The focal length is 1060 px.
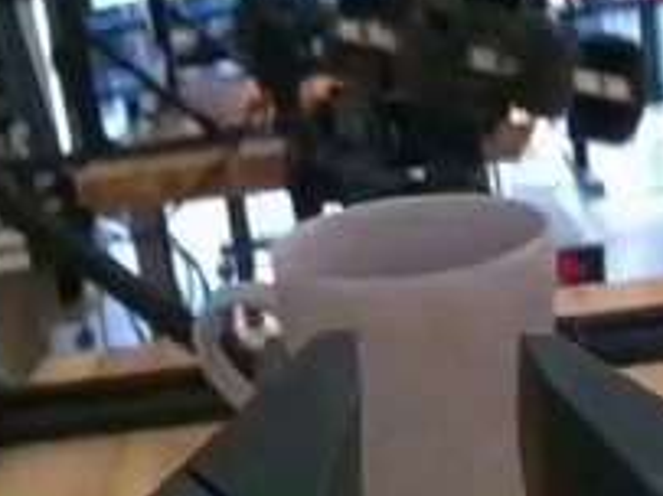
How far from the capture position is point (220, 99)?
227.3 cm

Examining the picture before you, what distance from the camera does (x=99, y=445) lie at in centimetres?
79.7

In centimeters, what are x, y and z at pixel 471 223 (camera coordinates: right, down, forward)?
(4.8, -0.9, 36.2)

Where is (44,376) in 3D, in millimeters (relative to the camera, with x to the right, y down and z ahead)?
(-249, 111, 936)

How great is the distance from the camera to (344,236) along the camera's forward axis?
363mm

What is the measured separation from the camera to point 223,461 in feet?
0.246

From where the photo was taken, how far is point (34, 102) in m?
2.174

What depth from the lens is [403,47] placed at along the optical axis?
592 millimetres

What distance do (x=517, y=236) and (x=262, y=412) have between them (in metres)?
0.275

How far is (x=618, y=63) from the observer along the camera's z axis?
605 mm

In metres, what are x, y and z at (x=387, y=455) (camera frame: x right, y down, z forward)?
(0.016, 0.060, 0.310)

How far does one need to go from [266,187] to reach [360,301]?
60.27 inches

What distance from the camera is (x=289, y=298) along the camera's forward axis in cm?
30.8

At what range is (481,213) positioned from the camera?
360mm
